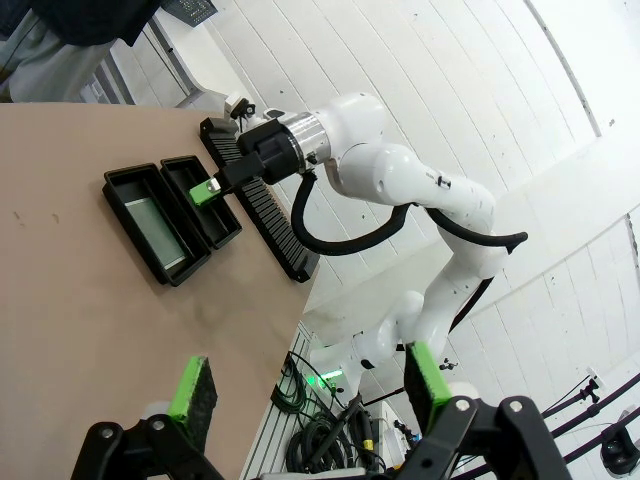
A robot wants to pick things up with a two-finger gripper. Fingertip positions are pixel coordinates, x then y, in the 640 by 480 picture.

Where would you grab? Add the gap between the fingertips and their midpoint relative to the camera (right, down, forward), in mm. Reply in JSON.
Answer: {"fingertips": [[170, 263], [186, 297]], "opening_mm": 56, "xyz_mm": [-207, 53, 506]}

